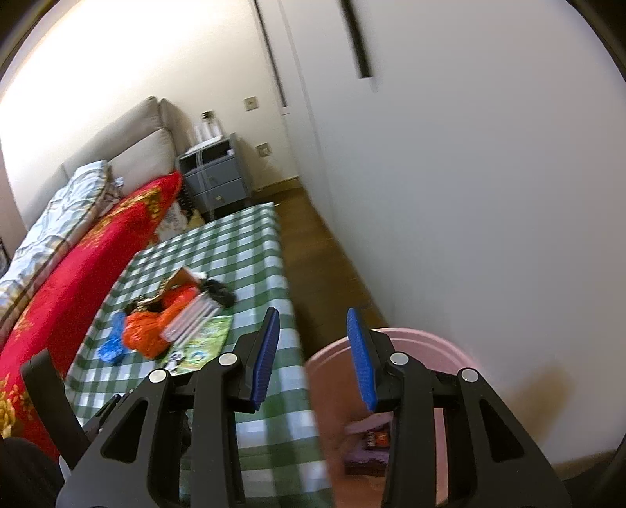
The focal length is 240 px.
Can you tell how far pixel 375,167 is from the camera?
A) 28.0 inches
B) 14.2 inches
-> B
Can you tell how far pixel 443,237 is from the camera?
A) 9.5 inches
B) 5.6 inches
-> A
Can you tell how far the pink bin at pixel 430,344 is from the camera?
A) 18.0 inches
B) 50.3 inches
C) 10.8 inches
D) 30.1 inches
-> C
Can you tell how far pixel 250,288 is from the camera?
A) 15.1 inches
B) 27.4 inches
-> A
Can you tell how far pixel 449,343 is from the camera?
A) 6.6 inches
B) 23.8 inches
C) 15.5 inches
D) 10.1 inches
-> D
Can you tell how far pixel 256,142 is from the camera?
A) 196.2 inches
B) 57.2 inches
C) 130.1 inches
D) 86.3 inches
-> B
